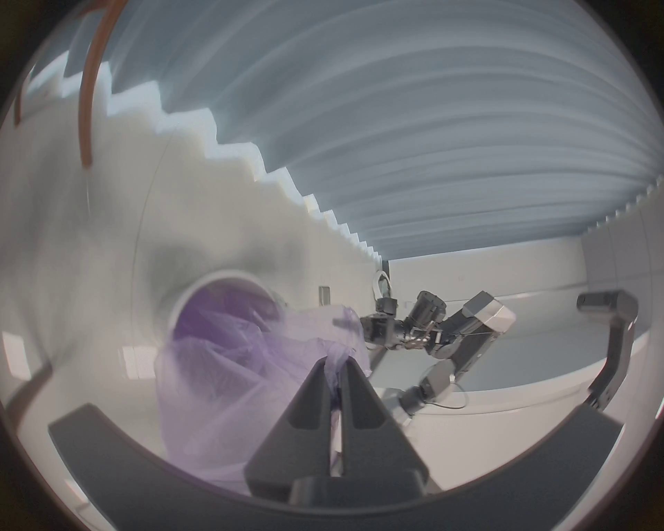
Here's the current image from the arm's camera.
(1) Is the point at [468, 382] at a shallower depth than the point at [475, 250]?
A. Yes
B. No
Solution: A
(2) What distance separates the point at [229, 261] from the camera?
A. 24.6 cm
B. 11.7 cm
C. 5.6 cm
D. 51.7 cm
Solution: D
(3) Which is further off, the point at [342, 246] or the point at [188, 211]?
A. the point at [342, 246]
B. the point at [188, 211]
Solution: A
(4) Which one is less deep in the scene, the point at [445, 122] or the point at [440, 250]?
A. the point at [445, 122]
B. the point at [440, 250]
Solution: A
